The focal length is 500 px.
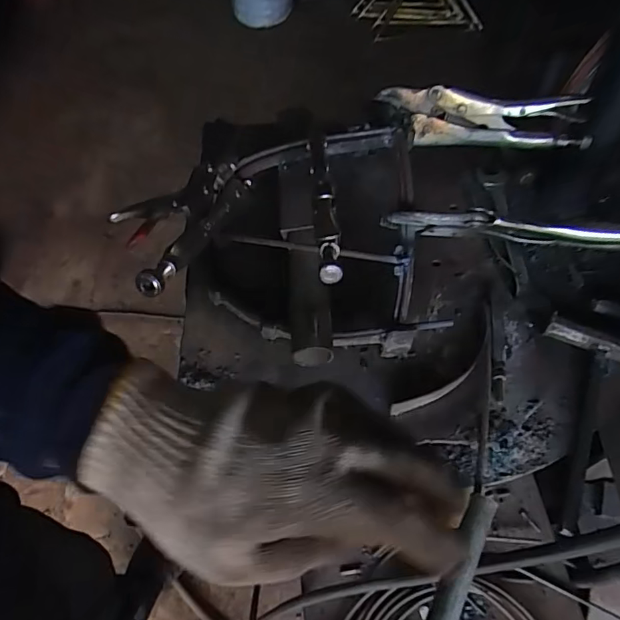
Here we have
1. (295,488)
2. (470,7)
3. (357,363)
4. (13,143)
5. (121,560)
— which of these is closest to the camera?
(295,488)

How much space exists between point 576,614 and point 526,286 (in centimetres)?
40.1

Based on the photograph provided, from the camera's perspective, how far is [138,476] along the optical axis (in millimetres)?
219

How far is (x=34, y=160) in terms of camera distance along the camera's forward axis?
5.523 ft

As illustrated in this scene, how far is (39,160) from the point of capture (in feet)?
5.544

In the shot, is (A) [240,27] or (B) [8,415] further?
(A) [240,27]

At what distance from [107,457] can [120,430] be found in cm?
1.2

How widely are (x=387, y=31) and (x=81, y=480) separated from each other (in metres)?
2.698

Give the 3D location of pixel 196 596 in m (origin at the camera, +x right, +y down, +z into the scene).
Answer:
(-0.237, 0.601, 1.051)

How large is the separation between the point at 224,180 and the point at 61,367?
0.208m

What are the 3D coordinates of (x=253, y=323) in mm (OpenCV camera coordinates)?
(-49, 12, 432)

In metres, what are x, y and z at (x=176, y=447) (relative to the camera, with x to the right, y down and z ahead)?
(-0.060, 0.062, 0.225)

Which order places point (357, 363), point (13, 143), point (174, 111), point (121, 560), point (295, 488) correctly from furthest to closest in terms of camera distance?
point (174, 111) → point (13, 143) → point (121, 560) → point (357, 363) → point (295, 488)

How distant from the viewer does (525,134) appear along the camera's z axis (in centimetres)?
42.2

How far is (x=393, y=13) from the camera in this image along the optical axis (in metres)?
2.472

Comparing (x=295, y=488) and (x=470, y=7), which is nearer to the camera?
(x=295, y=488)

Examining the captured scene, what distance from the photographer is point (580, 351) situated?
17.48 inches

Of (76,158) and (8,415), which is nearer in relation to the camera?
(8,415)

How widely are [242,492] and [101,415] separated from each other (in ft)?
0.235

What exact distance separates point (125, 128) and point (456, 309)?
173.0 cm

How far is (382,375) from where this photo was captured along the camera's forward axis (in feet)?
1.336

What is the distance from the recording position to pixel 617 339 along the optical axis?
438mm

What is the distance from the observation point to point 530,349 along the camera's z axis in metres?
0.431
